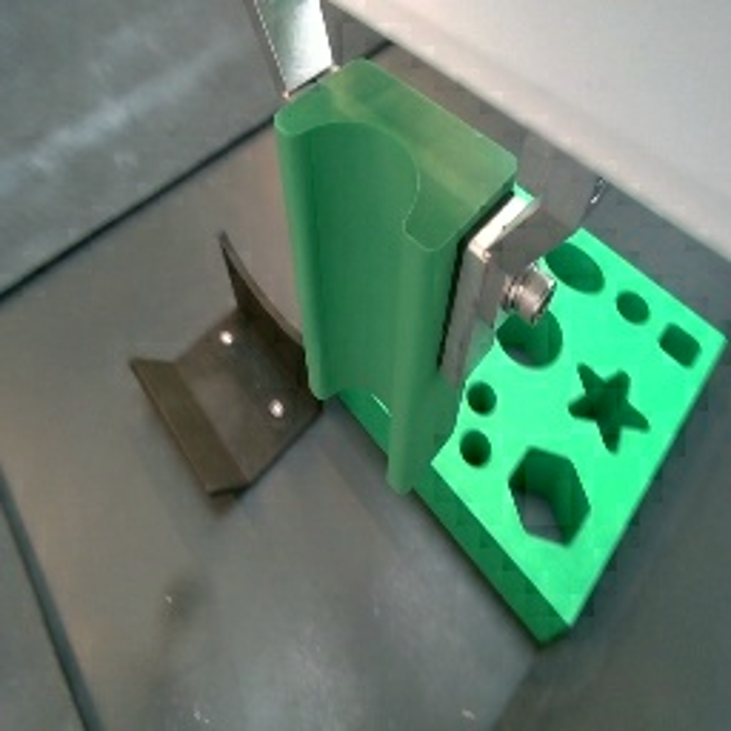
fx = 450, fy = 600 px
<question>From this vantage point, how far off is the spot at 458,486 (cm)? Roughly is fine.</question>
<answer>30cm</answer>
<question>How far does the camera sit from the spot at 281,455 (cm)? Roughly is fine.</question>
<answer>36cm</answer>
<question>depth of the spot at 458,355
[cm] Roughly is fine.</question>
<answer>14cm</answer>
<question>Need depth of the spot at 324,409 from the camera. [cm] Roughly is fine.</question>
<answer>38cm</answer>
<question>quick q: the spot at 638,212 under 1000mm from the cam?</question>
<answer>Yes</answer>
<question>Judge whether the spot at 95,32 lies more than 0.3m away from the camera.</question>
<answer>Yes</answer>
